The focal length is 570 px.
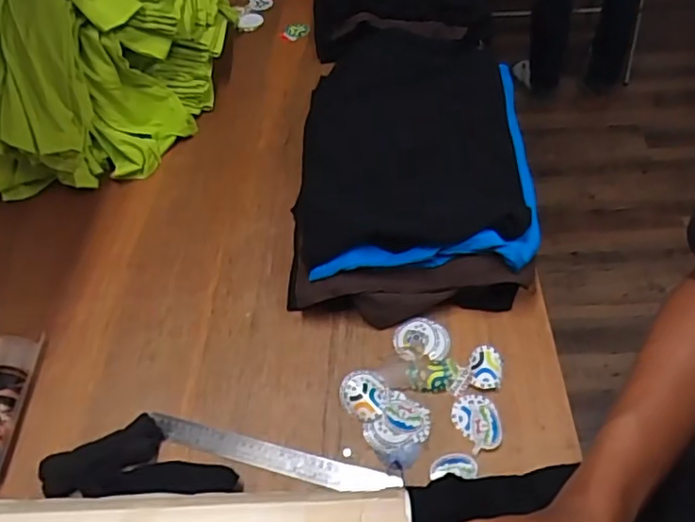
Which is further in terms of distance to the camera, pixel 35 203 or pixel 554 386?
pixel 35 203

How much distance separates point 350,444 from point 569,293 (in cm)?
119.2

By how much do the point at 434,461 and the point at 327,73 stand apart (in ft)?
2.547

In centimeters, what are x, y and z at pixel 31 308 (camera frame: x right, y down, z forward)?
(-43.6, 6.0, 85.4)

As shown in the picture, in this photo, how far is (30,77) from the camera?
87.0cm

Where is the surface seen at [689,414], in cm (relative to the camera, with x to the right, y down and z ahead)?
(23.1, 10.2, 37.7)

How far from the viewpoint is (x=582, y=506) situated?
338mm

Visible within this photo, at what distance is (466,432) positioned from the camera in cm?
71.5

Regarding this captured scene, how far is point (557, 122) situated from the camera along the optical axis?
6.952 feet

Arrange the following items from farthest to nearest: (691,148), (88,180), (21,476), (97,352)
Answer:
1. (691,148)
2. (88,180)
3. (97,352)
4. (21,476)

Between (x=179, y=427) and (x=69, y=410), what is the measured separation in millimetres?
142

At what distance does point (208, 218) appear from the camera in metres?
0.945

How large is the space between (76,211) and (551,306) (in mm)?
1274

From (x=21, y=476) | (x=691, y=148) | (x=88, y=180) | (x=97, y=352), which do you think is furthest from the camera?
(x=691, y=148)

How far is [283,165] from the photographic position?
3.363 feet

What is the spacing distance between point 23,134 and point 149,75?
220mm

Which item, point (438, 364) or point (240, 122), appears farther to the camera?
point (240, 122)

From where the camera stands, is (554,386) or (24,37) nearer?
(554,386)

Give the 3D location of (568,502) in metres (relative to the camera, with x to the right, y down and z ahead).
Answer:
(0.133, 0.142, 0.348)

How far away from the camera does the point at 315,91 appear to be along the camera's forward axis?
1.102 meters

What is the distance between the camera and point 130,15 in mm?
902

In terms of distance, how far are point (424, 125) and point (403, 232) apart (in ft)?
1.490

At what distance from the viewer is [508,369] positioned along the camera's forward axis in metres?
0.751
